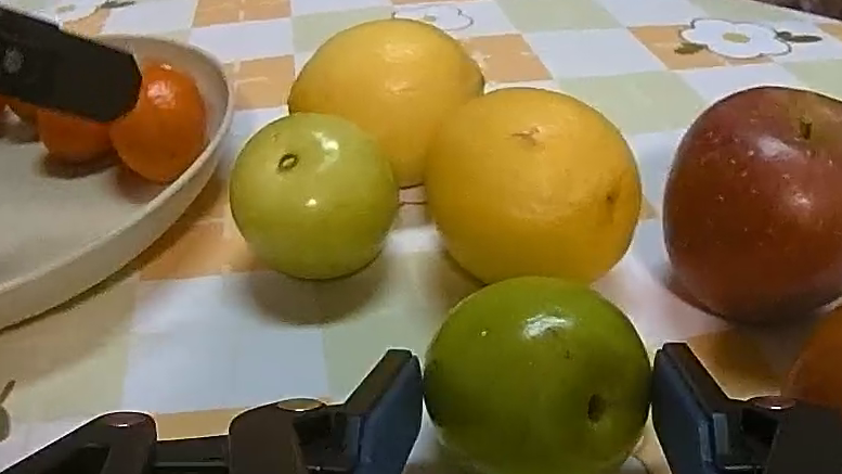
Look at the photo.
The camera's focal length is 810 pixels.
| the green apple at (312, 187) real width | 2 inches. |
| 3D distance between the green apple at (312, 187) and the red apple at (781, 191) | 5 inches. |
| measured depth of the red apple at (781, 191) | 7 inches. |
